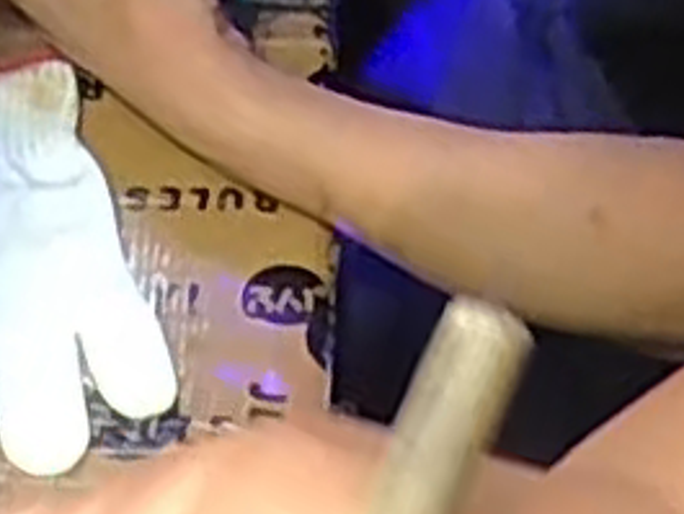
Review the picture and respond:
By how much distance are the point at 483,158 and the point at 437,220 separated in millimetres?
29

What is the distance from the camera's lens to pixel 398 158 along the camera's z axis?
541 mm

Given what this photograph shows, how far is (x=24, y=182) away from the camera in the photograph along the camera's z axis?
57.9 centimetres

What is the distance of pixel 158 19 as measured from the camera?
558mm

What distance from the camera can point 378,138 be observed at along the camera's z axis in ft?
1.801

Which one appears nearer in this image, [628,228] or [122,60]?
[628,228]

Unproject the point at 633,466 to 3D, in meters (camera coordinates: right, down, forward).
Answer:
(0.049, 0.035, 0.245)

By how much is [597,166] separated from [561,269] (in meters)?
0.039

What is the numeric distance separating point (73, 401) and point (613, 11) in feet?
1.169

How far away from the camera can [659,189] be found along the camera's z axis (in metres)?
0.509

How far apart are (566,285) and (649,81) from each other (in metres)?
0.240

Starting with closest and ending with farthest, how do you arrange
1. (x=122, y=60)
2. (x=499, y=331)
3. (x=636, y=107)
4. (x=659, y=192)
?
(x=499, y=331) → (x=659, y=192) → (x=122, y=60) → (x=636, y=107)

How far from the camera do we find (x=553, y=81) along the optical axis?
82.0 centimetres

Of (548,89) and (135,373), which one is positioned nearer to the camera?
(135,373)

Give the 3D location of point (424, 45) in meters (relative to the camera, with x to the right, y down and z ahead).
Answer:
(0.053, -0.135, 0.958)

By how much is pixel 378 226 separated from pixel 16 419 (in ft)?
0.476

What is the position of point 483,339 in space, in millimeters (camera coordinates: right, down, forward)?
(17, 10, 171)

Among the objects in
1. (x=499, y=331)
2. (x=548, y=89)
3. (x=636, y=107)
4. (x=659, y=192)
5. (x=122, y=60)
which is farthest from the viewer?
(x=548, y=89)

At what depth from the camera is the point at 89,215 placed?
57.3 centimetres

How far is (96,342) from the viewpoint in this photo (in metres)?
0.535

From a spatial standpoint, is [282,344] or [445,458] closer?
[445,458]

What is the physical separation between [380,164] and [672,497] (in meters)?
0.314

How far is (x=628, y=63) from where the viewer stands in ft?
2.409
